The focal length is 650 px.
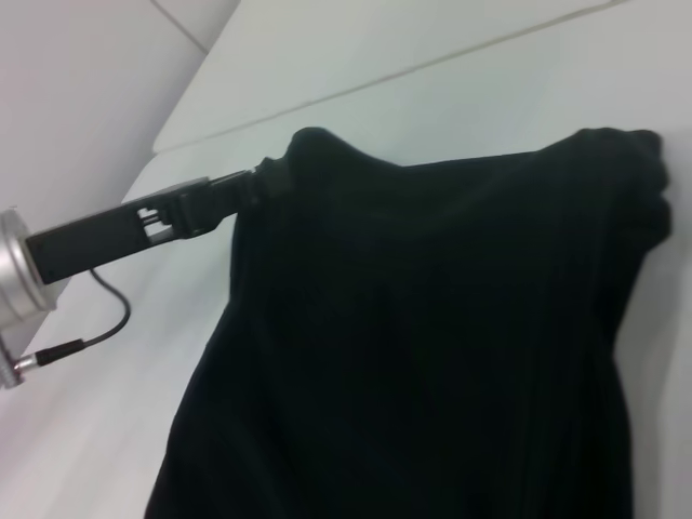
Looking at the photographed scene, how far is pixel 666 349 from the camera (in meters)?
0.23

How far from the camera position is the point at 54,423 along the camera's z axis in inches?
21.53

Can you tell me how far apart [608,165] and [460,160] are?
10.1 centimetres

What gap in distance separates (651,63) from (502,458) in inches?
7.99

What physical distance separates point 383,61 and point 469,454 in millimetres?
346

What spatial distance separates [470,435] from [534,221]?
0.314 ft

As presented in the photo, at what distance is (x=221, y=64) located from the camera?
0.80m

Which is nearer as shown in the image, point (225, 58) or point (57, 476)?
point (57, 476)

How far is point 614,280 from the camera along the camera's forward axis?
256 mm

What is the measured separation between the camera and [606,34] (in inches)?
13.78

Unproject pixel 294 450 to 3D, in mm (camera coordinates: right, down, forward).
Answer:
(-27, 87, 304)

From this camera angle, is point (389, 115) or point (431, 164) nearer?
point (431, 164)

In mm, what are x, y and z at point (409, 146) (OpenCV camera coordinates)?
(36, -74, 418)

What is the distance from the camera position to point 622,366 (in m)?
0.24

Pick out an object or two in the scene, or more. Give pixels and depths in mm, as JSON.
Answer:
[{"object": "shirt", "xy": [433, 346], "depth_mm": 289}]

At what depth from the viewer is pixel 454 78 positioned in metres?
0.43

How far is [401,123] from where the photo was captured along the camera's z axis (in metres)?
0.44

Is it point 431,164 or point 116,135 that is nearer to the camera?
point 431,164
